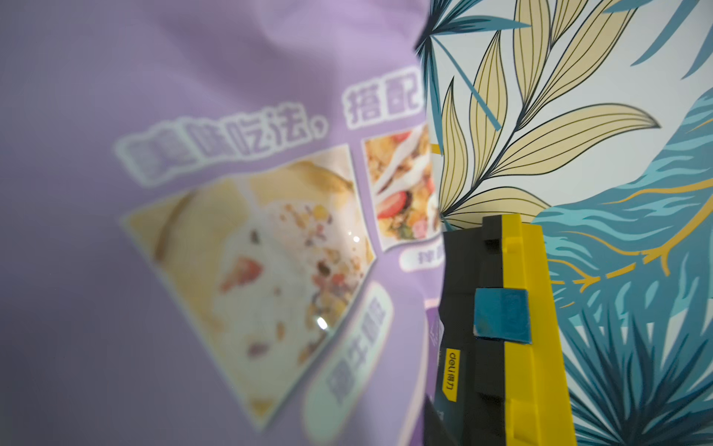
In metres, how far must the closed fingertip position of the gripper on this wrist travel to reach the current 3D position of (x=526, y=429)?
0.242

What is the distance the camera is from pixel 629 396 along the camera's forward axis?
443mm

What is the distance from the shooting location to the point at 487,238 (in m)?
0.395

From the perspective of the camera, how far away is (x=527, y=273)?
0.335m

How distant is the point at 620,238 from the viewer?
411 millimetres

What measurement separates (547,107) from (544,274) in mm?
278

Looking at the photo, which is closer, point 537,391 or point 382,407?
point 382,407

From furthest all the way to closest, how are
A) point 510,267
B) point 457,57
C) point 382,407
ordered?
point 457,57 → point 510,267 → point 382,407

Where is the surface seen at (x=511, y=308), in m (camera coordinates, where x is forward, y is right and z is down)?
(0.304, 0.196, 0.101)

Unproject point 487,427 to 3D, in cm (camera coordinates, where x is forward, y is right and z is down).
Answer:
(24.0, 13.2, 18.6)

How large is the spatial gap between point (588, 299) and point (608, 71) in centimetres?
35.4

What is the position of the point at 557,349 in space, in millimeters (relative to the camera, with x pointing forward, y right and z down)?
(265, 220, 129)

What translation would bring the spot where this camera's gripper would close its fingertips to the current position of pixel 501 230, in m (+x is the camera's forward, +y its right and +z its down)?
(0.297, 0.236, -0.035)

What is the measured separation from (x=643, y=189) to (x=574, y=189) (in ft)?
0.267

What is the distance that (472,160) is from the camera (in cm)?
50.3

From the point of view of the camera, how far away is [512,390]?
248 mm

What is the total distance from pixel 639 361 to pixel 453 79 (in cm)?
56.7

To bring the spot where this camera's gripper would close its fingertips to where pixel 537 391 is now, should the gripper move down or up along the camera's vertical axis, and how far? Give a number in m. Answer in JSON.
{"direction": "down", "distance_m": 0.107}

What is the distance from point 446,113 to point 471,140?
7.3 cm

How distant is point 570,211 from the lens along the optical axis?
439 mm

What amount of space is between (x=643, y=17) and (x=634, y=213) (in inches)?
10.42

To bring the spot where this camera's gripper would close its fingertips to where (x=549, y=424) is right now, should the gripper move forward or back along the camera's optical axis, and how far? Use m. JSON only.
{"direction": "forward", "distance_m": 0.132}

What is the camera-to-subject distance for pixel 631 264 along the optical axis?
0.411m

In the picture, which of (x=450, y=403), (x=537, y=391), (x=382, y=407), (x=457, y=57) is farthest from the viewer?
(x=457, y=57)

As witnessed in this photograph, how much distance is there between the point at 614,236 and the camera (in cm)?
41.6

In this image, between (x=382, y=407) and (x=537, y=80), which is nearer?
(x=382, y=407)

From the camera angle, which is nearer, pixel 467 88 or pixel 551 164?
pixel 551 164
